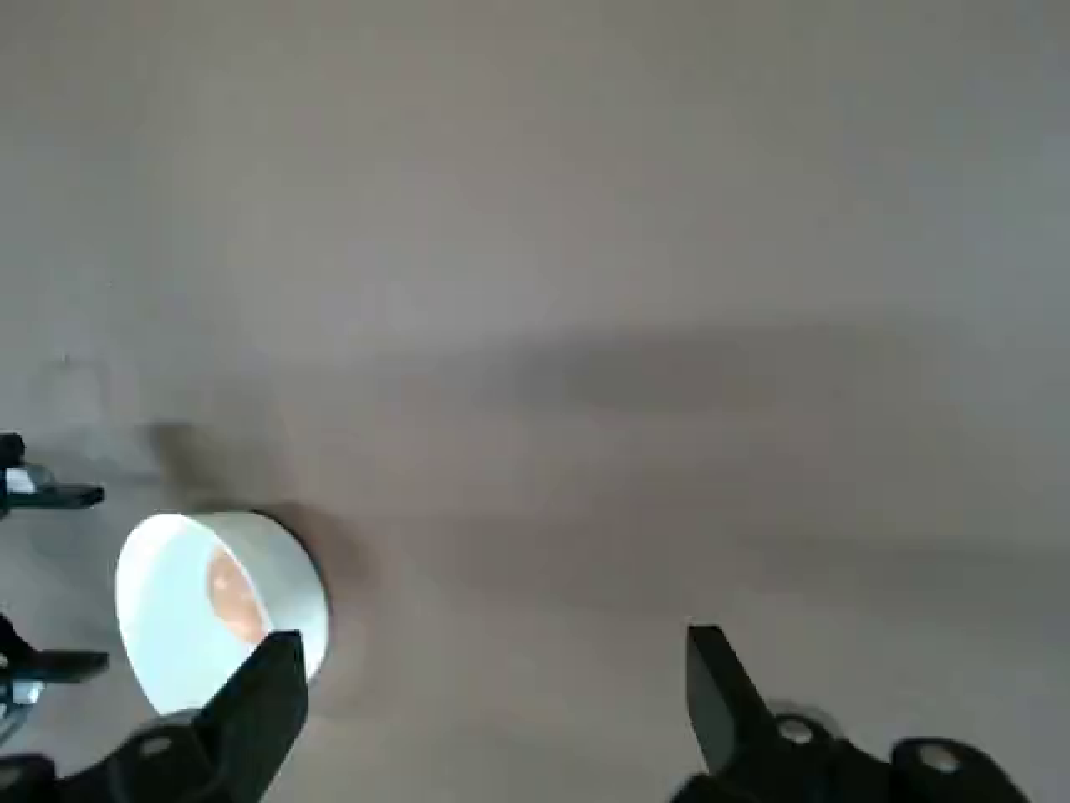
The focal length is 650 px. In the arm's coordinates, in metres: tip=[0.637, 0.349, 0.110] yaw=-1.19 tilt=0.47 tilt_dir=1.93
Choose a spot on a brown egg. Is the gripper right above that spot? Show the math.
Brown egg: pixel (231, 598)
Going straight down, the gripper lands at: (647, 513)
Offset right in the image: about -0.248 m
Offset up in the image: about -0.078 m
Image right, in the arm's axes = (cos(yaw), sin(yaw)) = (cos(-1.19), sin(-1.19)) = (0.372, -0.928)
Image up, in the arm's axes = (-sin(yaw), cos(yaw)) = (0.928, 0.372)
Move = offset right * image right + offset up * image up = -0.248 * (0.372, -0.928) + (-0.078) * (0.928, 0.372) = (-0.165, 0.201) m
Goal = tip + move = (0.637, 0.349) + (-0.165, 0.201) = (0.472, 0.550) m
Length of the move = sqrt((-0.165)^2 + 0.201^2) = 0.260 m
Lined up (within 0.02 m)? 0.260 >= 0.02, so no
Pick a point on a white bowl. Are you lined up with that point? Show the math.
White bowl: pixel (184, 651)
Going straight down, the gripper lands at: (647, 513)
Offset right in the image: about -0.274 m
Offset up in the image: about -0.112 m
Image right, in the arm's axes = (cos(yaw), sin(yaw)) = (cos(-1.19), sin(-1.19)) = (0.372, -0.928)
Image up, in the arm's axes = (-sin(yaw), cos(yaw)) = (0.928, 0.372)
Move = offset right * image right + offset up * image up = -0.274 * (0.372, -0.928) + (-0.112) * (0.928, 0.372) = (-0.206, 0.213) m
Goal = tip + move = (0.637, 0.349) + (-0.206, 0.213) = (0.431, 0.562) m
Length of the move = sqrt((-0.206)^2 + 0.213^2) = 0.296 m
Lined up (within 0.02 m)? 0.296 >= 0.02, so no
